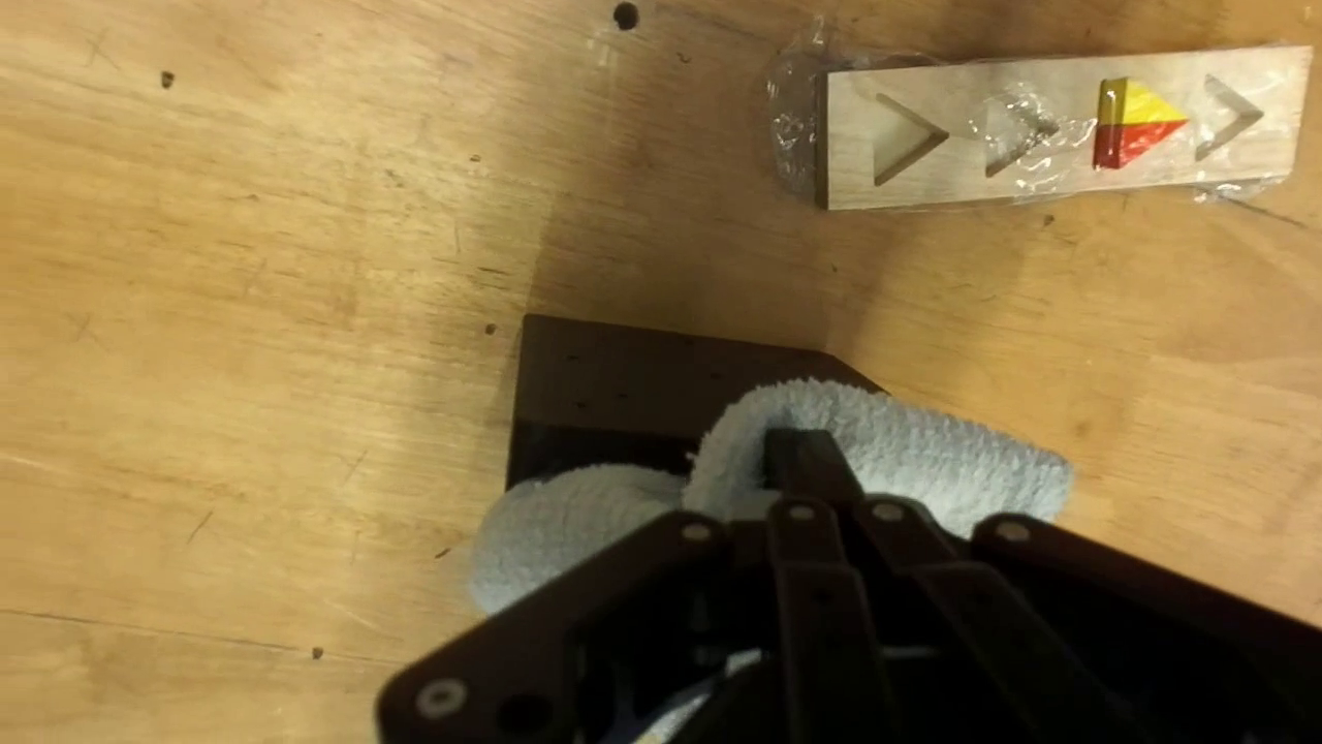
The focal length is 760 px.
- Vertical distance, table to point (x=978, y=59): 16mm
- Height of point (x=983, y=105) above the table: 16mm
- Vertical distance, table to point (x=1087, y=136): 21mm
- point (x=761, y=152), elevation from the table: 0mm
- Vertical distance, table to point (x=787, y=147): 16mm
